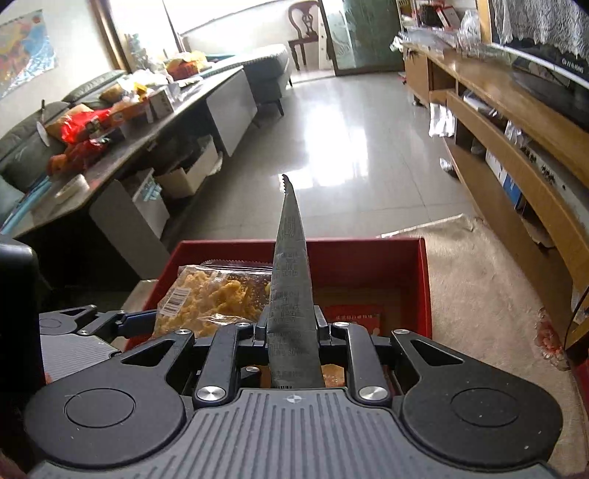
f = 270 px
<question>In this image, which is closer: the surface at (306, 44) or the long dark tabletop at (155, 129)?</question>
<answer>The long dark tabletop at (155, 129).</answer>
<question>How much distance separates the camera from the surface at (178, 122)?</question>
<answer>Around 32.3 inches.</answer>
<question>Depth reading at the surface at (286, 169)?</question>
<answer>Around 40.4 inches.</answer>
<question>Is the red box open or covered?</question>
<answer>The red box is open at the top.</answer>
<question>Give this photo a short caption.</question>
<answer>Gripper over a red box indoors</answer>
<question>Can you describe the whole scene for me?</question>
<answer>A black gripper is held over a red box with a clear packet of yellowish food in it, in a room with a shiny tiled floor. On the left is a long table cluttered with bags and packets in front of a dark sofa, and on the right is a wooden unit with a screen on top. A wooden chair stands in the background.</answer>
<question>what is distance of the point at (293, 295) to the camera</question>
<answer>Around 4.2 inches.</answer>
